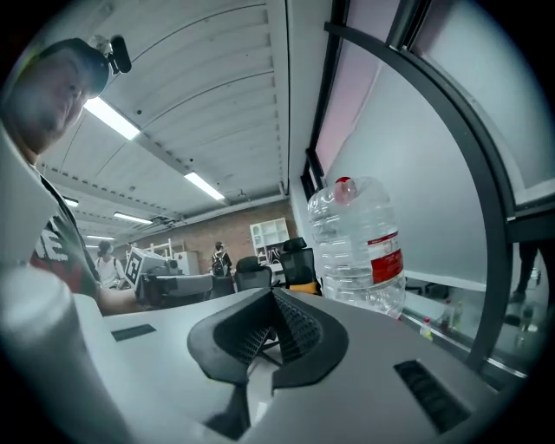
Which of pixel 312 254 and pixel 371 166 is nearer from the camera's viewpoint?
pixel 371 166

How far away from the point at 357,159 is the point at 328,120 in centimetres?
67.2

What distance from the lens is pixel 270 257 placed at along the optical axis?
3188 mm

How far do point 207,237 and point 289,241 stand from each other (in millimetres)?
3042

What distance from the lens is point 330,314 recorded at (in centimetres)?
6.5

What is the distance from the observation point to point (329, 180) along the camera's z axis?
5.394 feet

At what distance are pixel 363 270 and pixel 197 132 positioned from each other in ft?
7.104

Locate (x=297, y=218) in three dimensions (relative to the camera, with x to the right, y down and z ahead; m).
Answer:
(0.533, -0.085, 3.027)

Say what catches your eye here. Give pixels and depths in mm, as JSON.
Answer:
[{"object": "cup", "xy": [345, 187], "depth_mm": 285}]

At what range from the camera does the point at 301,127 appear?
150.6cm

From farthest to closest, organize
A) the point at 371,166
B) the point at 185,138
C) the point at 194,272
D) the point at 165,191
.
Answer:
the point at 194,272, the point at 165,191, the point at 185,138, the point at 371,166

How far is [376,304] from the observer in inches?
8.89

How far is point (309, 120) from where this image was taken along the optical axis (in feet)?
4.529

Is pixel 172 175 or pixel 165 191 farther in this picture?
pixel 165 191

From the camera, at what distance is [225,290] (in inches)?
52.45

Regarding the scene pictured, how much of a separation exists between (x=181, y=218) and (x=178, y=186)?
1823 mm

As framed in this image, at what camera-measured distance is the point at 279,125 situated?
1.661m

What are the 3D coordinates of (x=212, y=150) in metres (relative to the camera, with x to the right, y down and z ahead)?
(-1.000, -1.164, 1.847)
